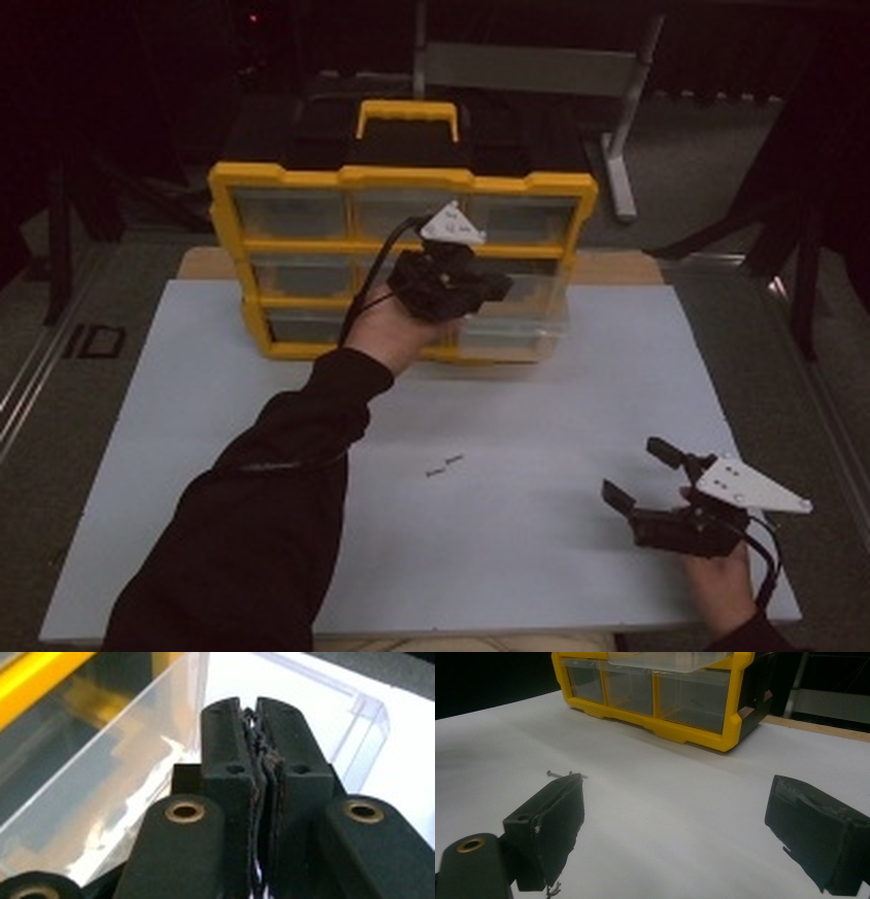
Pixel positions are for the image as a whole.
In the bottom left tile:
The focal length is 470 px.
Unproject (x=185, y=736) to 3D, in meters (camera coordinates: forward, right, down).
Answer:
(0.227, -0.016, -0.019)

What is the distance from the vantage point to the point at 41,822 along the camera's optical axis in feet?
0.478

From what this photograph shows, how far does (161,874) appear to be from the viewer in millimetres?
61

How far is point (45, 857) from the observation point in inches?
6.32

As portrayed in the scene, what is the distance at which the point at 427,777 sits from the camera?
0.397 metres

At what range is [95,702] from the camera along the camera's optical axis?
25.9 cm

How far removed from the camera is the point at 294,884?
8.7 cm

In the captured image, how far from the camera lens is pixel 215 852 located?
6.6cm

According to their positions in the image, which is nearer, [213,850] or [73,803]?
[213,850]

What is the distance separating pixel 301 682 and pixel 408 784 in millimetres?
242

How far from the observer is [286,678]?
0.191 m

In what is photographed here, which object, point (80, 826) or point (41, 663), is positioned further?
point (80, 826)

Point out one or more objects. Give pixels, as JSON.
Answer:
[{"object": "clear plastic drawer", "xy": [179, 745]}]

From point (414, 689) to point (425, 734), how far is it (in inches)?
37.72

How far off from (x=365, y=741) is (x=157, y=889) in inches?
4.69

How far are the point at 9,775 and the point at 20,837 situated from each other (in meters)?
0.125

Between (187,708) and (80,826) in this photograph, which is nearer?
(80,826)

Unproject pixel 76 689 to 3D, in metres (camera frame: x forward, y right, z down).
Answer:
(0.263, -0.082, -0.050)
